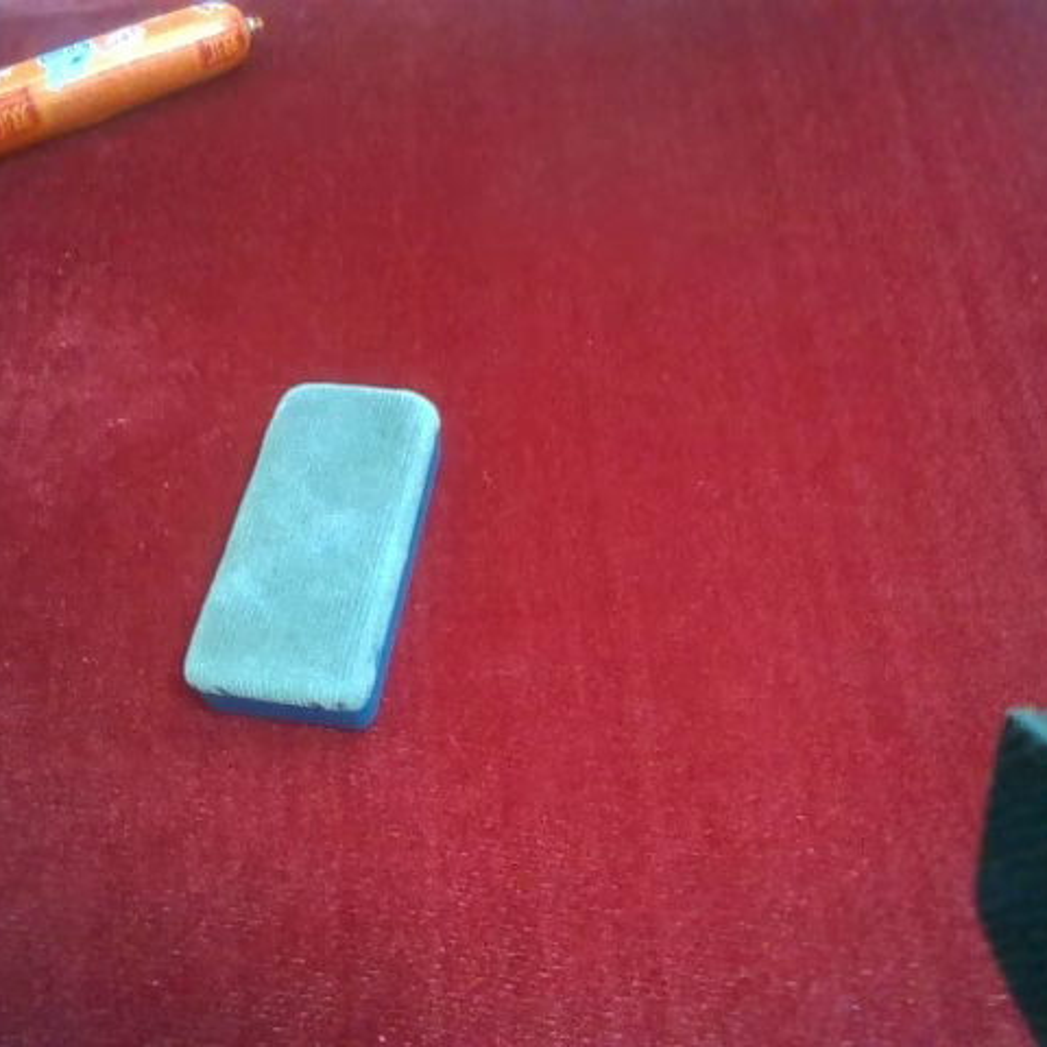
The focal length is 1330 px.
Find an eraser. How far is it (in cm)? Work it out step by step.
Pixel: (313, 552)
Edge pixels: (233, 529), (411, 573)
Size in the image = √((411 − 233)² + (573 − 529)²) = 183 px
Real size ≈ 5.6 cm
Depth = focal length × real size ÷ size in the image = 1330 × 5.6 ÷ 183 = 40.7 cm
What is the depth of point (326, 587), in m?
0.393
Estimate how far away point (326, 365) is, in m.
0.475
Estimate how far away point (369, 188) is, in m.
0.523
